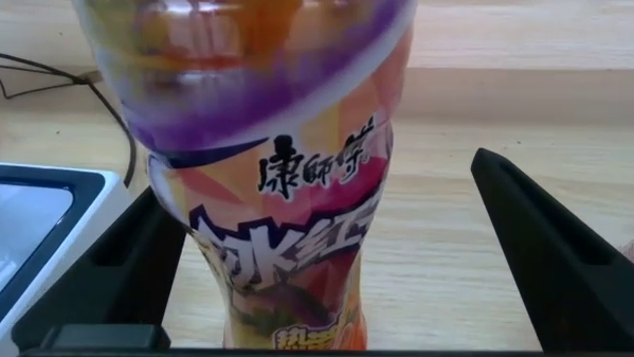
> Between point x=627, y=206 and point x=444, y=156, how far is it? Give it in cm. Just the number.
13.4
> Which is more close to camera, point x=86, y=193 or point x=454, y=274?
point x=86, y=193
> What's the straight distance from point x=110, y=201 over to point x=454, y=274? Give it in cm. Just the number.
20.1
> Point x=509, y=193 nearer to the lens than point x=72, y=74? True or false?
True
